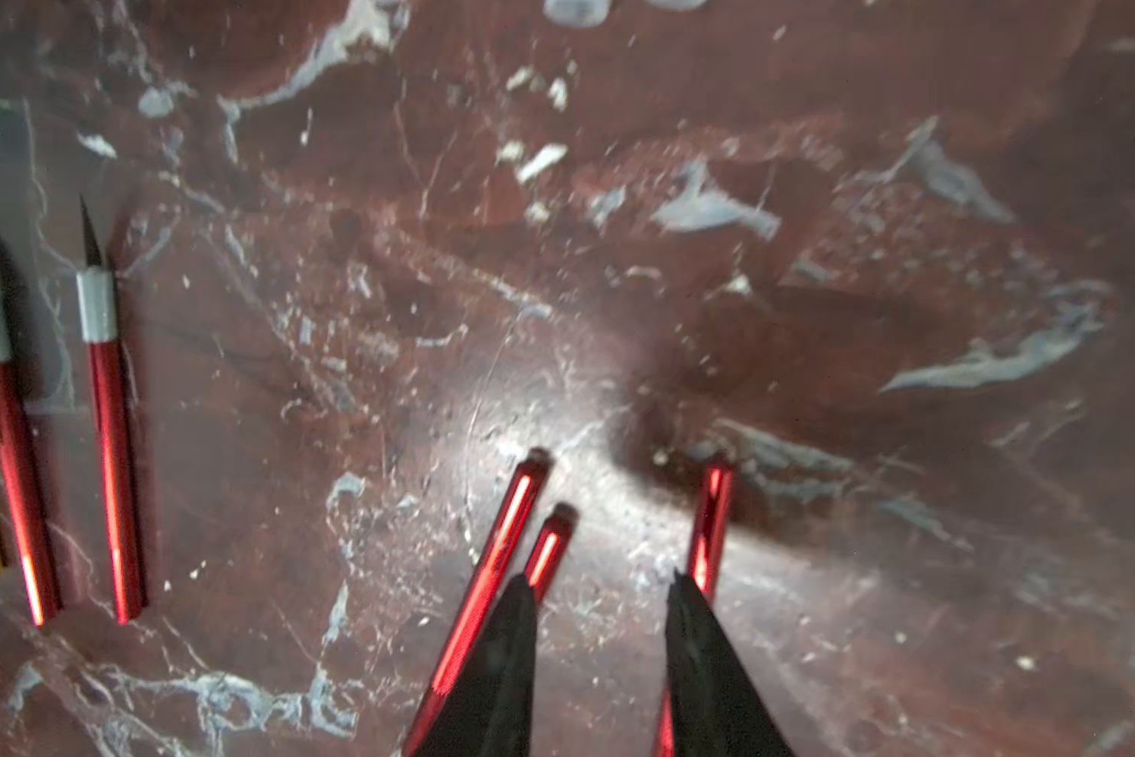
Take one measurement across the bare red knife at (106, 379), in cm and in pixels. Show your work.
Actual size ≈ 13.2 cm
Edge pixels: (86, 210), (134, 616)
Size in pixels = √((134 - 86)² + (616 - 210)²) = 409 px
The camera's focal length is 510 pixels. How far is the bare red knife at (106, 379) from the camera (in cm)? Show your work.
Depth = focal length · actual size / size in pixels = 510 · 13.2 / 409 = 16.5 cm
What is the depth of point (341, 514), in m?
0.15
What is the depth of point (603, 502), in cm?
12.7
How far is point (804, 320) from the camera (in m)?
0.11
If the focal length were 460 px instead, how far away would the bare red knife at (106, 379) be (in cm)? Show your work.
Depth = focal length · actual size / size in pixels = 460 · 13.2 / 409 = 14.8 cm
